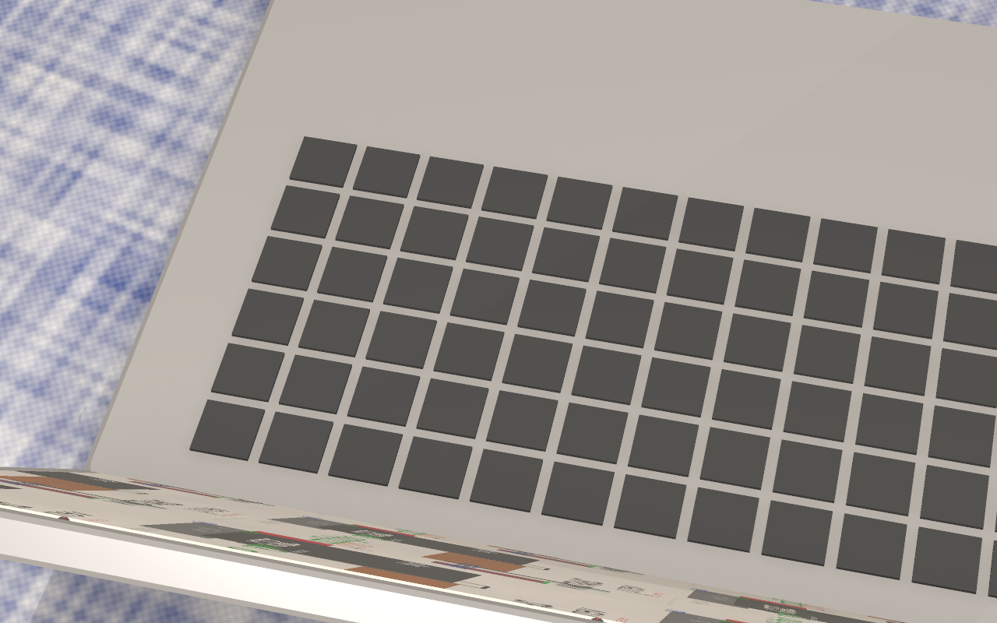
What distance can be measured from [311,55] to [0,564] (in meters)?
0.184

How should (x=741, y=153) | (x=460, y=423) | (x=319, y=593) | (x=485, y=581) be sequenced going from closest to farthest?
1. (x=319, y=593)
2. (x=485, y=581)
3. (x=460, y=423)
4. (x=741, y=153)

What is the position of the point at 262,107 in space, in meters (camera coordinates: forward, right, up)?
(0.643, -0.070, 0.061)

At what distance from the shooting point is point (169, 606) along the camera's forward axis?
0.558 m

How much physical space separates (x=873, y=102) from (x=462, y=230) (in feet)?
0.425

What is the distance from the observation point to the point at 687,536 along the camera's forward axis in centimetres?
55.3

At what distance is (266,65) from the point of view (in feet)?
2.143

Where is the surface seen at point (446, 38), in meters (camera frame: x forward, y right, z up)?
(0.658, -0.016, 0.083)

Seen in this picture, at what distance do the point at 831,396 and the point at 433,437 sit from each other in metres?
0.106

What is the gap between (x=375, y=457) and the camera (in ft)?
1.864

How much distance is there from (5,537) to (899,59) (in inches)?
14.33

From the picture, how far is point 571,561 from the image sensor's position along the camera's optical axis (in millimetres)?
537

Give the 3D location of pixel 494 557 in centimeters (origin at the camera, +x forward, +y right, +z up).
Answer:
(48.9, -0.1, -5.6)

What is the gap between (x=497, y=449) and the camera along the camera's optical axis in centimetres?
57.0

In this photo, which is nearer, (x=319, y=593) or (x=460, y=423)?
(x=319, y=593)

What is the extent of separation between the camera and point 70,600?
22.04 inches

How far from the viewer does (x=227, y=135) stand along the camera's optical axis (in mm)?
637

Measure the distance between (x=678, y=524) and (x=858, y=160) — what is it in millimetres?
134

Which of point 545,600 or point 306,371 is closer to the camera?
point 545,600

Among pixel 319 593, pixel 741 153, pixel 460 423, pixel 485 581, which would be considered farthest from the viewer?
pixel 741 153

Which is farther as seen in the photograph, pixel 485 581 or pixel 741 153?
pixel 741 153

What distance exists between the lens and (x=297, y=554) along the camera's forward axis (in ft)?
1.274

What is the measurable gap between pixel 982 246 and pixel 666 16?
0.124 m
